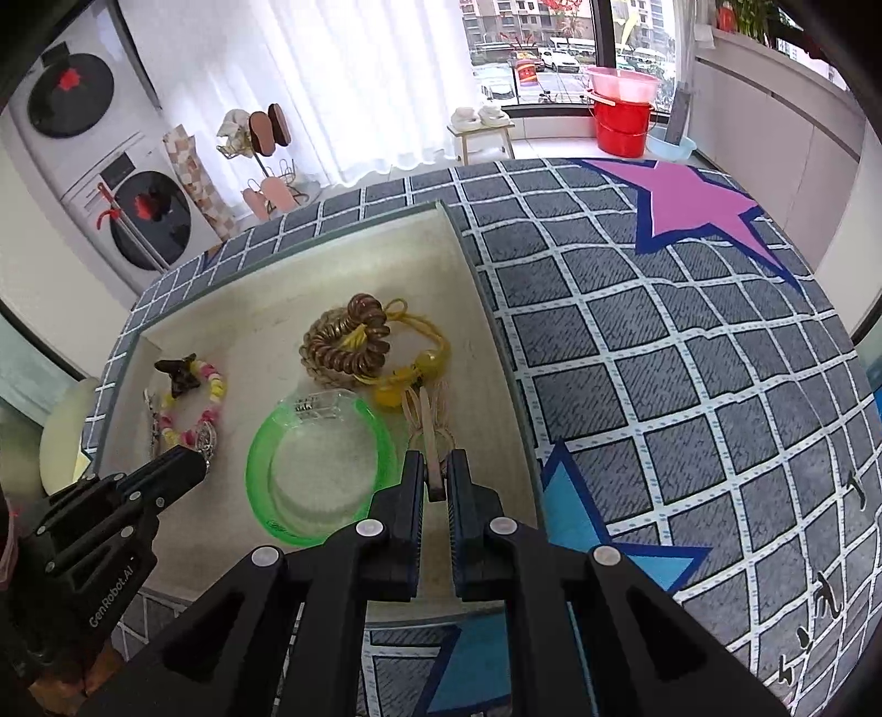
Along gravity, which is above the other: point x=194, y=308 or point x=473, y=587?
point x=473, y=587
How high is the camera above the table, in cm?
14.0cm
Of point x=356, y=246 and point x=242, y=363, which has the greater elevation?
point x=356, y=246
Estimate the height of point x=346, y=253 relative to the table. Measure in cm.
1.9cm
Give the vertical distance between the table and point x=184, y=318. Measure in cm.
2.2cm
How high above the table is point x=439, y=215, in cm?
2.7cm
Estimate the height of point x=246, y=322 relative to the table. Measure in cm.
0.0cm
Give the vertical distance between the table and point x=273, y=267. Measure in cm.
2.7cm
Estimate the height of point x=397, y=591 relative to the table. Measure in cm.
6.4cm
